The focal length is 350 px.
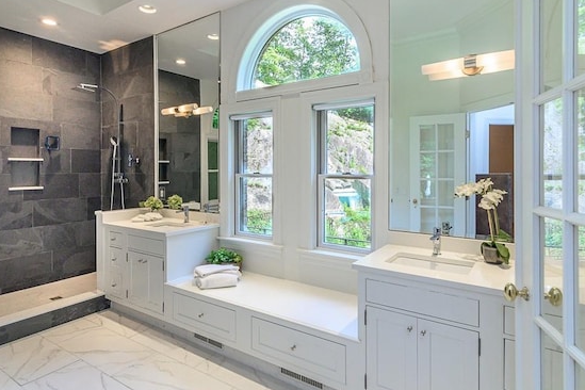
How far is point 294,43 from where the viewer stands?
3.04 meters

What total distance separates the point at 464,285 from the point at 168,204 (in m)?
3.03

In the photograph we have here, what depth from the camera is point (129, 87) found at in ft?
13.7

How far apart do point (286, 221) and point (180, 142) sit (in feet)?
5.25

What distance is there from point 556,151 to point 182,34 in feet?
11.8

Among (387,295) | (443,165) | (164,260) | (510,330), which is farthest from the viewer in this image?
(164,260)

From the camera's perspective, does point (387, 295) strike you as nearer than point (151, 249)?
Yes

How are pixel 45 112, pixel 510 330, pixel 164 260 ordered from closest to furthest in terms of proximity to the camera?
pixel 510 330 → pixel 164 260 → pixel 45 112

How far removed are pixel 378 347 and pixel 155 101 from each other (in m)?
3.41

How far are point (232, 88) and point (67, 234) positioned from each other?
278cm

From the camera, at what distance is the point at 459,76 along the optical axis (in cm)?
225

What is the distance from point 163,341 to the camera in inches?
115

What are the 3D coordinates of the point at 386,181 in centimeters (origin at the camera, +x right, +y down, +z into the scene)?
(67, -9, 250)

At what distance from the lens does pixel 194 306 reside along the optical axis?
2.76m

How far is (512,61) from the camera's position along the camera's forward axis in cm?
205

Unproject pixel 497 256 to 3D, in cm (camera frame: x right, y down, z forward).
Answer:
(116, 35, 197)

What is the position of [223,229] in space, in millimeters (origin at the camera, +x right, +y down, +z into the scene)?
(-672, 339, 3413)

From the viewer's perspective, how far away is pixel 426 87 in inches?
93.1

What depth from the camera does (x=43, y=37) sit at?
13.0 ft

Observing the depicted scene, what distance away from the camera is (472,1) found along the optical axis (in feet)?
7.25

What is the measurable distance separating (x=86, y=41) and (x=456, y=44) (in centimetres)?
392

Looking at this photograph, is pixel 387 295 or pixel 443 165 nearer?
pixel 387 295

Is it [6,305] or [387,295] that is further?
[6,305]
